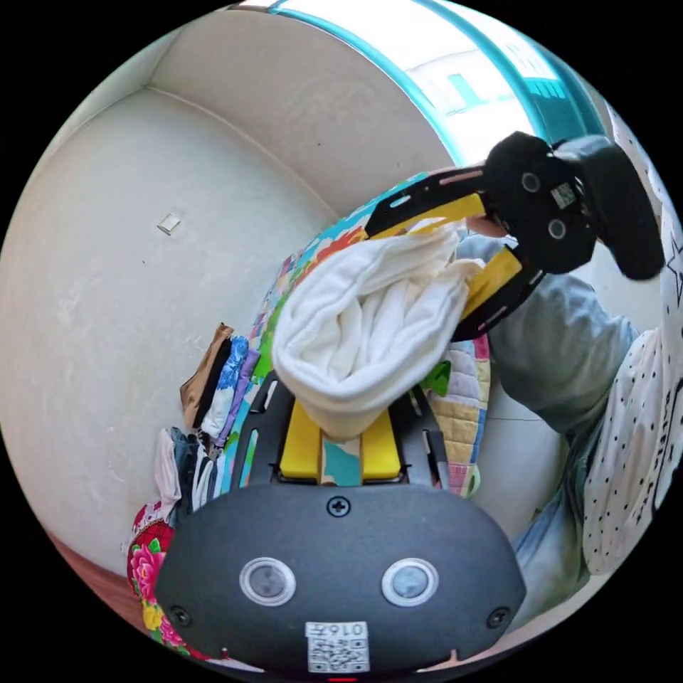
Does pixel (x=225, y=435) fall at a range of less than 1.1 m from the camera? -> Yes
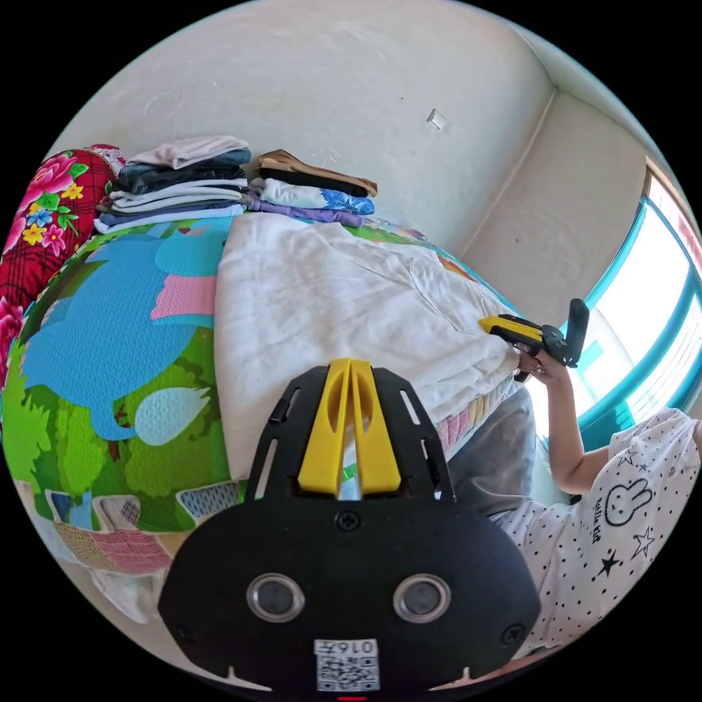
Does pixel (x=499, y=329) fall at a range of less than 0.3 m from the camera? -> No
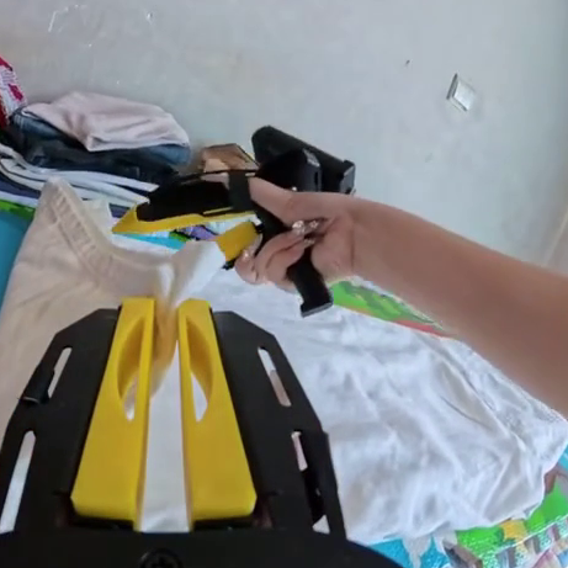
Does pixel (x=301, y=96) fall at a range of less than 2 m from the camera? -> Yes
